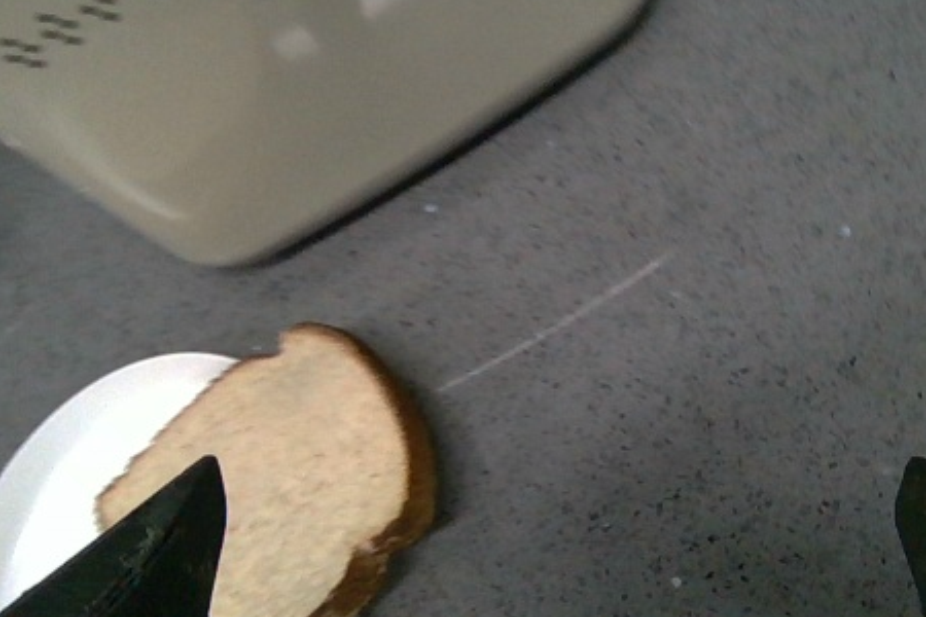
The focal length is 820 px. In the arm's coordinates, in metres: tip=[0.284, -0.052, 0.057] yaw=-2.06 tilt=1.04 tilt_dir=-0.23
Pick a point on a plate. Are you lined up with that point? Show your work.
Plate: pixel (25, 515)
Spot straight below the gripper: (724, 611)
Gap right in the image ≈ -0.278 m
Gap up in the image ≈ 0.041 m
Image right, in the arm's axes = (cos(yaw), sin(yaw)) = (cos(-2.06), sin(-2.06)) = (-0.470, -0.883)
Image up, in the arm's axes = (-sin(yaw), cos(yaw)) = (0.883, -0.470)
Move = gap right * image right + gap up * image up = -0.278 * (-0.470, -0.883) + 0.041 * (0.883, -0.470) = (0.167, 0.226) m
Goal = tip + move = (0.284, -0.052) + (0.167, 0.226) = (0.451, 0.174) m
Length of the move = sqrt(0.167^2 + 0.226^2) = 0.281 m
Lined up (within 0.02 m)? 0.281 >= 0.02, so no
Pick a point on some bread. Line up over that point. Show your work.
Bread: pixel (301, 502)
Spot straight below the gripper: (724, 611)
Gap right in the image ≈ -0.129 m
Gap up in the image ≈ 0.034 m
Image right, in the arm's axes = (cos(yaw), sin(yaw)) = (cos(-2.06), sin(-2.06)) = (-0.470, -0.883)
Image up, in the arm's axes = (-sin(yaw), cos(yaw)) = (0.883, -0.470)
Move = gap right * image right + gap up * image up = -0.129 * (-0.470, -0.883) + 0.034 * (0.883, -0.470) = (0.091, 0.098) m
Goal = tip + move = (0.284, -0.052) + (0.091, 0.098) = (0.375, 0.046) m
Length of the move = sqrt(0.091^2 + 0.098^2) = 0.134 m
Lined up to begin with (within 0.02 m)? 0.134 >= 0.02, so no
